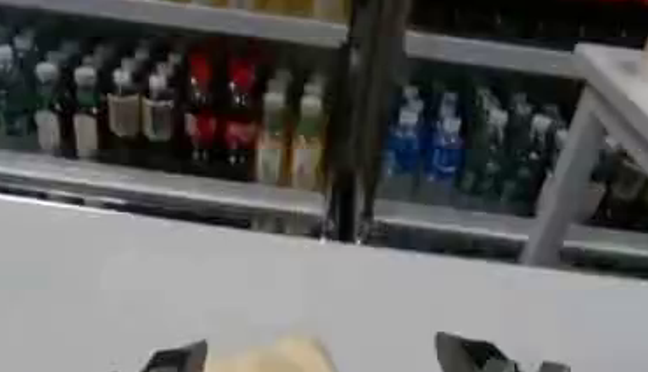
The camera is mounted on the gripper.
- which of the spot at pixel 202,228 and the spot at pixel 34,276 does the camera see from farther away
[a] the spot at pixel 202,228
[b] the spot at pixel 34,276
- a
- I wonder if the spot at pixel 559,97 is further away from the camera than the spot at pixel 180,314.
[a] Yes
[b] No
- a
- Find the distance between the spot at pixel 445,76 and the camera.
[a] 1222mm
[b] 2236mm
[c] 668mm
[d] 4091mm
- a
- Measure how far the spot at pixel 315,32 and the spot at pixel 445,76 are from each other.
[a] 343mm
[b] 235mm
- a
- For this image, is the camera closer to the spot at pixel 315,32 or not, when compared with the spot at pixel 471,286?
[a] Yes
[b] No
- b
